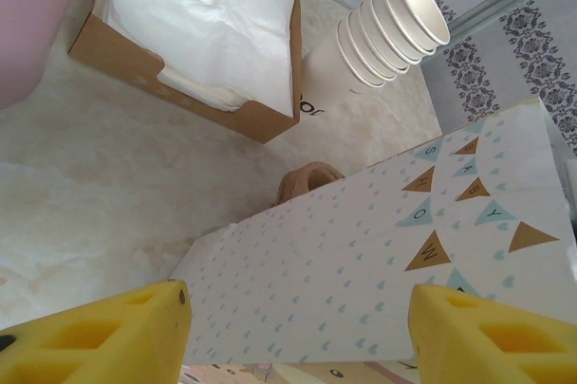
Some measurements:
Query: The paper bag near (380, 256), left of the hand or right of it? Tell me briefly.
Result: Going by the photo, right.
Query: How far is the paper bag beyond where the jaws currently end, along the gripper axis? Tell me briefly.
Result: Roughly 0.042 m ahead of the tips.
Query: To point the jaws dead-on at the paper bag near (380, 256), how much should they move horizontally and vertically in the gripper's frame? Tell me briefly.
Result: Move the gripper 0.030 m right and 0.021 m down.
